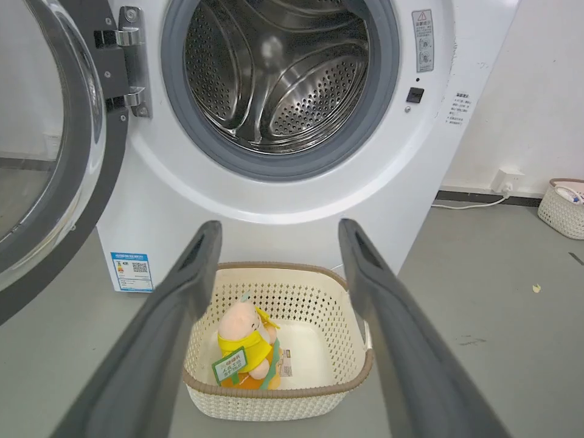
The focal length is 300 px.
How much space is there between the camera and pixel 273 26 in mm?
682

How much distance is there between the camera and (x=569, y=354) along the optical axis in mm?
673

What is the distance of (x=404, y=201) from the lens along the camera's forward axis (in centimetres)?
54.0

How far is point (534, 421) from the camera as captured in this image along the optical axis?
542 millimetres

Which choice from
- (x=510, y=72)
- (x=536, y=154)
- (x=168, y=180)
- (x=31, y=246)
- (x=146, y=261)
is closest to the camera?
(x=31, y=246)

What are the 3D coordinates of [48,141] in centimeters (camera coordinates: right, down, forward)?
(-25.6, -8.1, 29.7)

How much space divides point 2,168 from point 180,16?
0.889 feet

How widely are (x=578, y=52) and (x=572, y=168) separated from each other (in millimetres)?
475

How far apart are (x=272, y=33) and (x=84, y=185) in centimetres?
60.9

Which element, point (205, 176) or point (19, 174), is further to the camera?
point (205, 176)

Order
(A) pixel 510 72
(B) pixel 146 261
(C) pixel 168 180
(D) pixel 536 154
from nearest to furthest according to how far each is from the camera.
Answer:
(C) pixel 168 180, (B) pixel 146 261, (A) pixel 510 72, (D) pixel 536 154

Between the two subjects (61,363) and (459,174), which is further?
(459,174)

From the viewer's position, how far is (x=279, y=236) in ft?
1.841

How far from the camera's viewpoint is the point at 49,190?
0.314m

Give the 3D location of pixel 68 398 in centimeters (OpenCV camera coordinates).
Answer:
(-37.0, 29.7, 47.2)

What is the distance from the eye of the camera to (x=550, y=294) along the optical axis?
0.836 meters

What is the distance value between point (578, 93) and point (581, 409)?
3.340 feet

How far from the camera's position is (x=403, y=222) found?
1.863 ft

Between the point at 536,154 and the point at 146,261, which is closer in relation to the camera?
the point at 146,261

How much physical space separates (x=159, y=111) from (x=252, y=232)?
253 millimetres

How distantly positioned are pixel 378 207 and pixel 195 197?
326 millimetres

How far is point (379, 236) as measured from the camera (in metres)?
0.581

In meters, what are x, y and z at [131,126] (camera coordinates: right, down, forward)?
(-0.243, -0.139, 0.435)
